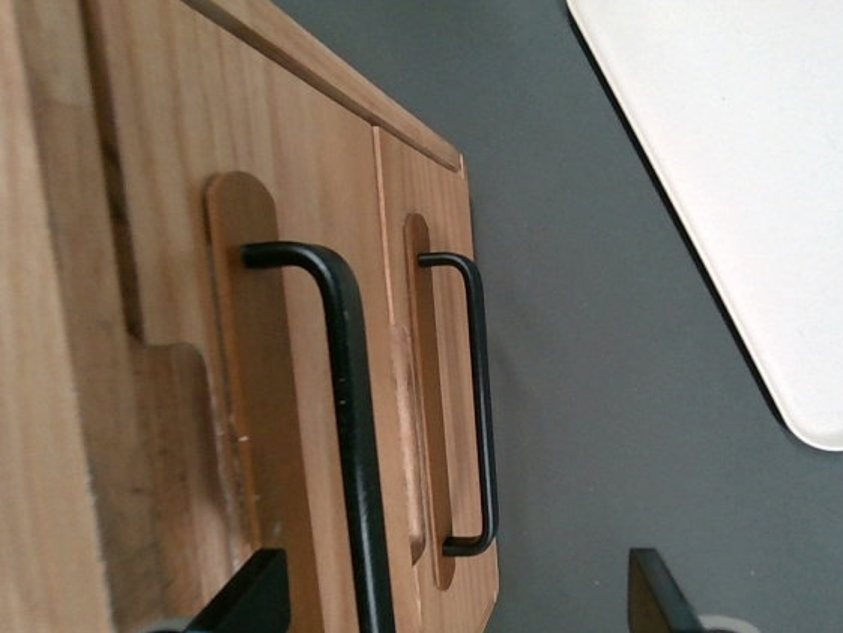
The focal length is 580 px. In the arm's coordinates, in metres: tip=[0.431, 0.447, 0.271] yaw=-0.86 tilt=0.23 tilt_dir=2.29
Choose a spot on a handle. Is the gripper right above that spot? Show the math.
Handle: pixel (328, 269)
Spot straight below the gripper: (566, 381)
Gap right in the picture ≈ -0.038 m
Gap up in the picture ≈ 0.077 m
Picture right, in the arm's axes = (cos(yaw), sin(yaw)) = (cos(-0.86), sin(-0.86)) = (0.652, -0.758)
Picture up, in the arm's axes = (-sin(yaw), cos(yaw)) = (0.758, 0.652)
Move = gap right × picture right + gap up × picture up = -0.038 × (0.652, -0.758) + 0.077 × (0.758, 0.652) = (0.034, 0.079) m
Target = tip + move = (0.431, 0.447) + (0.034, 0.079) = (0.465, 0.526) m
Distance to move = √(0.034² + 0.079²) = 0.086 m
Lined up (within 0.02 m)? 0.086 ≥ 0.02, so no
